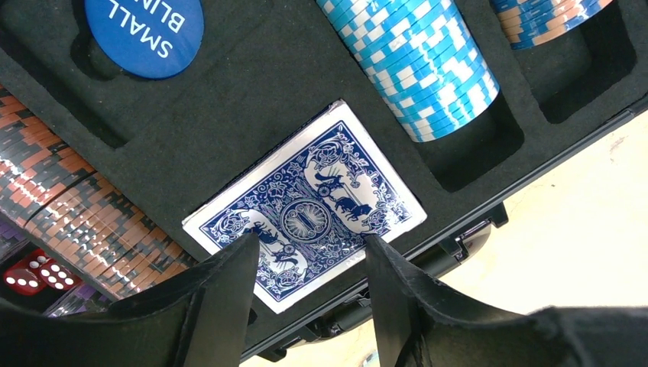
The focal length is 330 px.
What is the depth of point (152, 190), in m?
0.145
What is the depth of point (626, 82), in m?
0.137
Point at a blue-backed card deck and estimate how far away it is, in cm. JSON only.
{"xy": [322, 195], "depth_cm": 14.2}
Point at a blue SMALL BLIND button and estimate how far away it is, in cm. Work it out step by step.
Position in the image: (147, 30)
Endpoints: (95, 39), (201, 39)
Size in pixels = 201 − 95 = 106 px
True size ≈ 4.5 cm
Distance = focal length × true size / size in pixels = 330 × 4.5 / 106 = 14.0 cm
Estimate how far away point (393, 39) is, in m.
0.111
